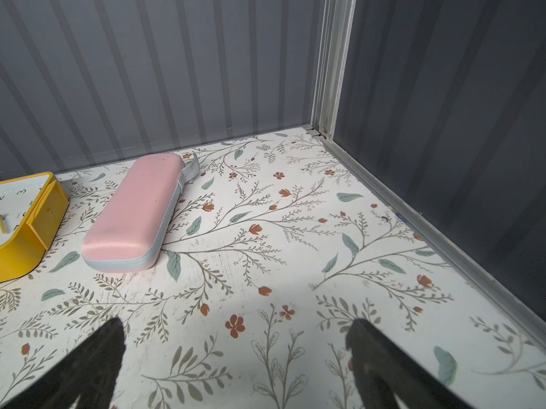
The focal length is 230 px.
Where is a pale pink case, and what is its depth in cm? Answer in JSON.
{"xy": [123, 240], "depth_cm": 22.5}
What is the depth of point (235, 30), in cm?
37.5
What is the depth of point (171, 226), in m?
0.293
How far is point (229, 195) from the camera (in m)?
0.334
